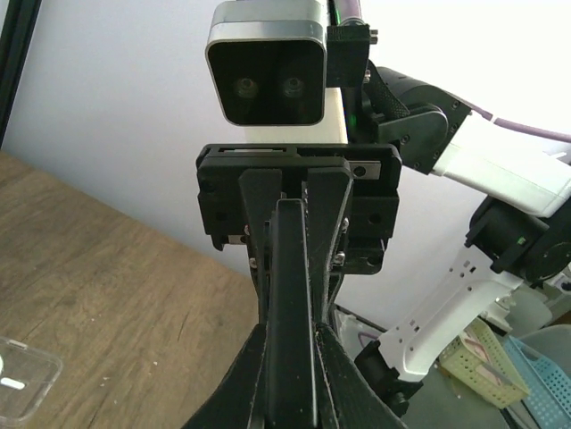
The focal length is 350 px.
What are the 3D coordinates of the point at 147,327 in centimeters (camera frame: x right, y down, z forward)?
(-20.2, 15.7, 49.6)

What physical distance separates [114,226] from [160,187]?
0.13 m

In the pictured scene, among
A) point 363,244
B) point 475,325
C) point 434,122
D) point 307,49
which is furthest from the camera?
point 475,325

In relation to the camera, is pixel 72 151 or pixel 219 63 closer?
pixel 219 63

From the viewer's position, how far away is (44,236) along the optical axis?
526 mm

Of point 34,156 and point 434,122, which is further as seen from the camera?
point 34,156

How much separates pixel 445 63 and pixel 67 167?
0.77 meters

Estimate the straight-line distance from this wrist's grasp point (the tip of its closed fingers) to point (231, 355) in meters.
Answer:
0.48

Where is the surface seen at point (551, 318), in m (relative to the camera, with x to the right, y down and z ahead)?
(1.123, 0.431, 1.477)

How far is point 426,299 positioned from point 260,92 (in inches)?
15.97

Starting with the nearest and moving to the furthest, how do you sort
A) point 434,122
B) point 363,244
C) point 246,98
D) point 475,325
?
point 246,98 → point 363,244 → point 434,122 → point 475,325

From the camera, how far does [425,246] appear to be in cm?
77.7

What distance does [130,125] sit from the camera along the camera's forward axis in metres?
0.68

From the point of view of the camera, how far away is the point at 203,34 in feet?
1.99

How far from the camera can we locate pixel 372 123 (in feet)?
0.77

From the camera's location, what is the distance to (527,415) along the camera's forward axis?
36.00 inches

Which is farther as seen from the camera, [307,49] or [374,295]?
[374,295]

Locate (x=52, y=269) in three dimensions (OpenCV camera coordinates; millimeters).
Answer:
(-333, 73, 486)

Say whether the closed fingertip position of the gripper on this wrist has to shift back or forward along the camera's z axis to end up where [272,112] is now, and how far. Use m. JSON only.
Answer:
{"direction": "forward", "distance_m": 0.050}

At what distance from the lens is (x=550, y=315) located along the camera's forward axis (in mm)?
1489

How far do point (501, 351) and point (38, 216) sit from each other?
1133 millimetres

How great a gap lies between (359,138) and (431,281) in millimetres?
664

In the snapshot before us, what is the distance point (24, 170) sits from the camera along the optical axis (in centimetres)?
62.5

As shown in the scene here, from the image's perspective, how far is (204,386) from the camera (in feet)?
1.54

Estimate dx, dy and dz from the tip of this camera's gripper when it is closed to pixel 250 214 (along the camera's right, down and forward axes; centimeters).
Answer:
(-1.7, -3.6, 4.8)

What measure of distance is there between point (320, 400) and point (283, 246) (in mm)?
33

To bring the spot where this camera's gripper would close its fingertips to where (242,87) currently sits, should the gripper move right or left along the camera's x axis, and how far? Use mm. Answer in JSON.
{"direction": "left", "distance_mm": 19}
